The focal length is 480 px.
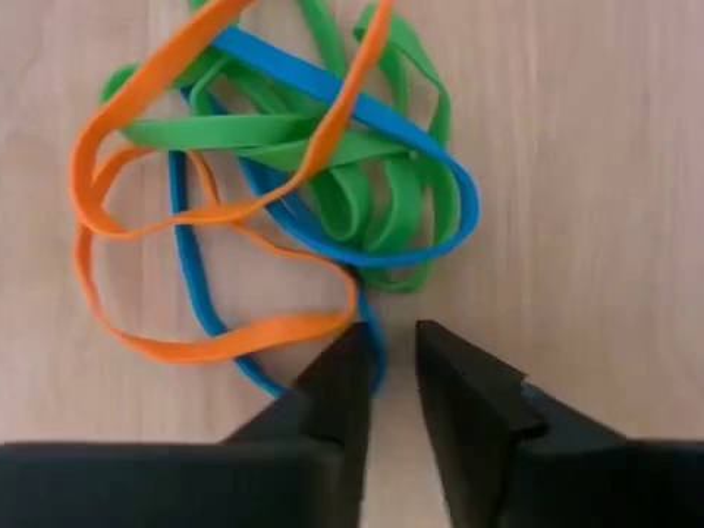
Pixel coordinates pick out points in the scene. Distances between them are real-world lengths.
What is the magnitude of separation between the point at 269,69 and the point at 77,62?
0.06 metres

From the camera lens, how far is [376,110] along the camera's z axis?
87mm

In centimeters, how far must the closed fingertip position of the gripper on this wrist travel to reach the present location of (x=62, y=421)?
8.3

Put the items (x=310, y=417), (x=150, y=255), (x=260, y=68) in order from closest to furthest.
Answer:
(x=310, y=417), (x=260, y=68), (x=150, y=255)

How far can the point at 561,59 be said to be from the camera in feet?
0.34

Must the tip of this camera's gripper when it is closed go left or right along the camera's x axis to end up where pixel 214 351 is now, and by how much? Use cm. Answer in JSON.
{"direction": "left", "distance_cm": 3.8}

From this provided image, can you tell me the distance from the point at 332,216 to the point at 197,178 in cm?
3.5

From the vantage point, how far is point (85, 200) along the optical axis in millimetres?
99

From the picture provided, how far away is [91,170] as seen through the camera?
0.329ft

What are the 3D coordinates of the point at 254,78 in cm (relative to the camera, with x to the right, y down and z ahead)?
(-2.1, -4.0, 10.3)

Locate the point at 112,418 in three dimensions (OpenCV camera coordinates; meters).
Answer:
(-0.058, 0.037, 0.113)

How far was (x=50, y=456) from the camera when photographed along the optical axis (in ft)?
0.11

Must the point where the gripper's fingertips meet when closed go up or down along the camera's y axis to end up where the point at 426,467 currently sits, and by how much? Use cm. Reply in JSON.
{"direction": "down", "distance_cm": 2.5}

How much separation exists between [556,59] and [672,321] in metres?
0.06

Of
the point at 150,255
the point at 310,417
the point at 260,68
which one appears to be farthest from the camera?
the point at 150,255

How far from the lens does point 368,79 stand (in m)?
0.11

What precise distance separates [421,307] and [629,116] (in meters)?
0.06

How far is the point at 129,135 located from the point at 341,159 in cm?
4.3

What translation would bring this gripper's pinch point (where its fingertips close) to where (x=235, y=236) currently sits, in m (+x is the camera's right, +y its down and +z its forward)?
(-0.036, -0.026, 0.001)

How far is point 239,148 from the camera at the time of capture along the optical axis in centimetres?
9.1

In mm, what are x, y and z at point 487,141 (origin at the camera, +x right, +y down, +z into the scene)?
(30, -27, 104)

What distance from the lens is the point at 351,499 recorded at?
0.07 meters

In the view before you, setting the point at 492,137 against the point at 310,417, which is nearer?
the point at 310,417

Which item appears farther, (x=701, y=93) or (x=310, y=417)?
(x=701, y=93)

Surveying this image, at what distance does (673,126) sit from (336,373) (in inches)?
3.46

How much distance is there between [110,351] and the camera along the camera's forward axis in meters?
0.11
